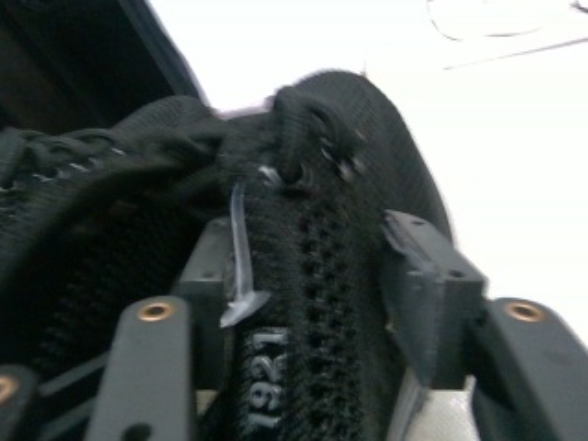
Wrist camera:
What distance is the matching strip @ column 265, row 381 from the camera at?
Around 0.085 m.
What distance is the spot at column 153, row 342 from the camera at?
Around 0.063 m.
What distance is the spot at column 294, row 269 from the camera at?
Around 0.093 m.
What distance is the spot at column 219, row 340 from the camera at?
Around 0.078 m.
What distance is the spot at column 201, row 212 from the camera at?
Around 0.129 m.
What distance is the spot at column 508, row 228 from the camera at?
Around 0.361 m.
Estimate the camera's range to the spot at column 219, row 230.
Around 0.100 m.
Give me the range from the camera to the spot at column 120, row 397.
Around 0.052 m.
